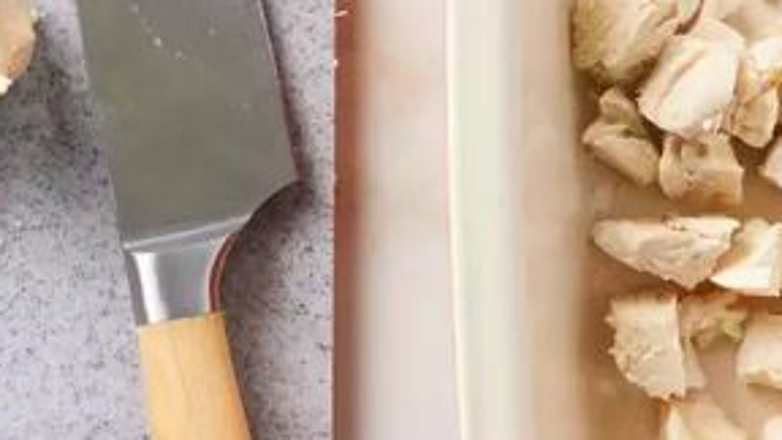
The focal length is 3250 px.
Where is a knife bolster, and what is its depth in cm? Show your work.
Pixel: (177, 272)
Edges: (131, 308), (240, 229)
Span in the image = √((240 - 131)² + (308 - 229)²) = 135 px
True span ≈ 3.1 cm
Distance from the camera = focal length × true span / span in the image = 3250 × 3.1 / 135 = 74.6 cm
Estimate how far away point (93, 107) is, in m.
0.763
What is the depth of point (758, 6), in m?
0.768
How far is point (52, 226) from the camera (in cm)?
77.3
